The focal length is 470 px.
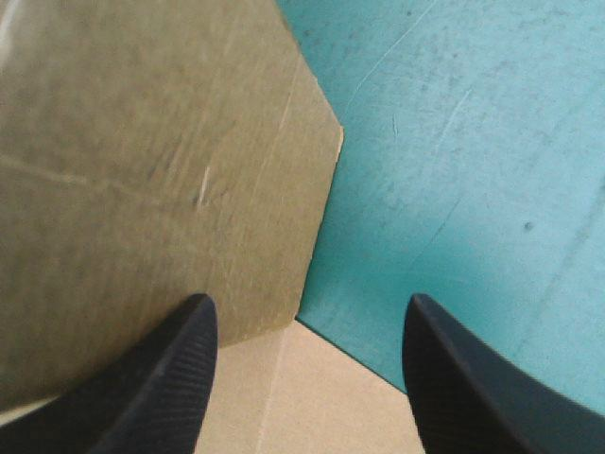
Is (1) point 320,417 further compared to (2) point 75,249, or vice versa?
(1) point 320,417

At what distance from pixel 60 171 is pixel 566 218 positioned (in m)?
0.207

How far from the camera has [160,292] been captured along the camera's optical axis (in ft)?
0.350

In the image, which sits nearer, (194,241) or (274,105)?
(194,241)

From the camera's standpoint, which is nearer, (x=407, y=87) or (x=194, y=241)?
(x=194, y=241)

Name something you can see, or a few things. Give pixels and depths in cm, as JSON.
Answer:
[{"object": "flat board", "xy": [312, 408], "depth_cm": 23.4}]

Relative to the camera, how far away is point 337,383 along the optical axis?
232 mm

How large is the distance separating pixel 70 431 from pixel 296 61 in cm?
11.9

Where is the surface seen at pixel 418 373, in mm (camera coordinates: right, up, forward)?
(27, -38, 107)

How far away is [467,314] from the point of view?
21.8 cm

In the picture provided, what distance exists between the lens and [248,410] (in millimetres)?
242

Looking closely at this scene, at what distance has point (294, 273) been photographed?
0.712 ft

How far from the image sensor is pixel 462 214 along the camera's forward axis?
22.1cm

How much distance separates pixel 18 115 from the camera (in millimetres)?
65

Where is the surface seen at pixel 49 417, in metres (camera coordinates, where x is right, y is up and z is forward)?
(-0.036, -0.031, 0.068)

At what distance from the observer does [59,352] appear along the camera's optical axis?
0.081 meters

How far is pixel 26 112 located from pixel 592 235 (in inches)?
8.65

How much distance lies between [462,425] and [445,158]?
16.0 cm
